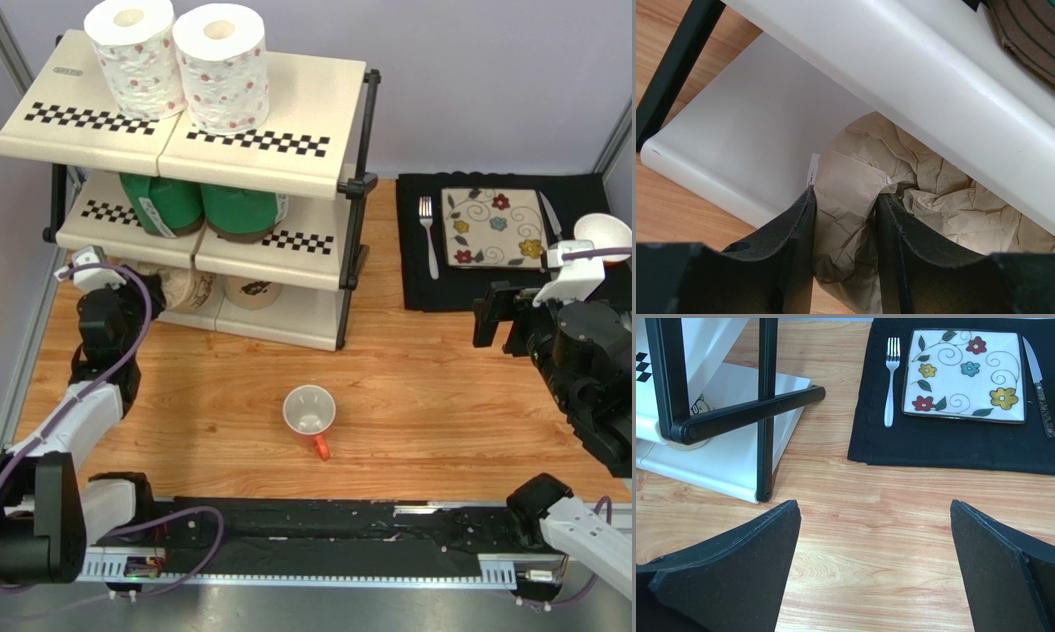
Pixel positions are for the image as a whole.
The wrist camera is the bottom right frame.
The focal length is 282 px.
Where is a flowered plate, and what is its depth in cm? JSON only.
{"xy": [963, 376], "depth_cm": 52.4}
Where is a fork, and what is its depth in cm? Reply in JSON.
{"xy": [890, 380], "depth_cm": 53.7}
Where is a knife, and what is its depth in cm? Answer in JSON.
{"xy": [1037, 387], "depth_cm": 50.6}
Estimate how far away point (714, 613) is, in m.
0.074
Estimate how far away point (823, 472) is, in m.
0.482
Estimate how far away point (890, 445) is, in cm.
48.2
